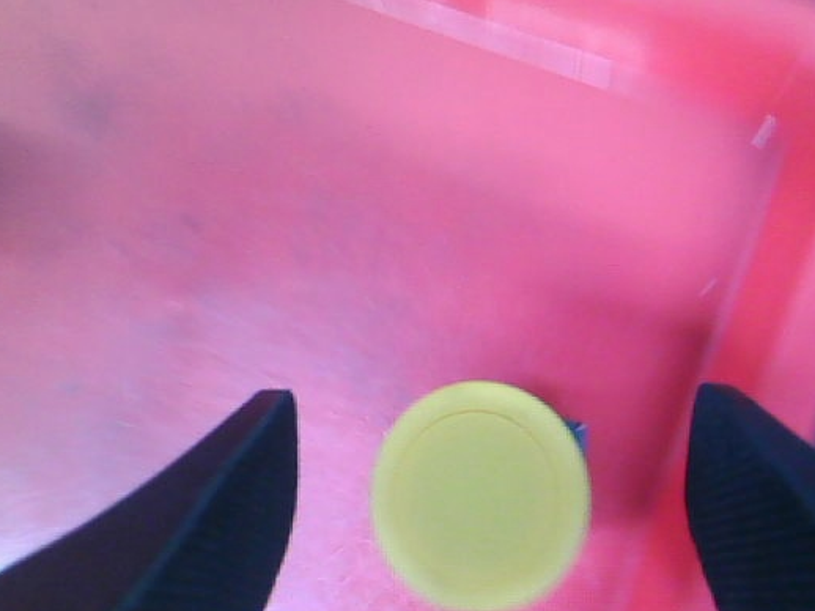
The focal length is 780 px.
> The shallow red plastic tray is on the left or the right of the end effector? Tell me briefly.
It's left for the shallow red plastic tray.
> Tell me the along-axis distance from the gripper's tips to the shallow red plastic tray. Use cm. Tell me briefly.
Approximately 13.6 centimeters.
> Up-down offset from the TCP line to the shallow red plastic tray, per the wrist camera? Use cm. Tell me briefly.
Approximately 1.1 centimeters up.
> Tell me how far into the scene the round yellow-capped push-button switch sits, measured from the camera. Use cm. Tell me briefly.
It's 14.0 centimeters away.
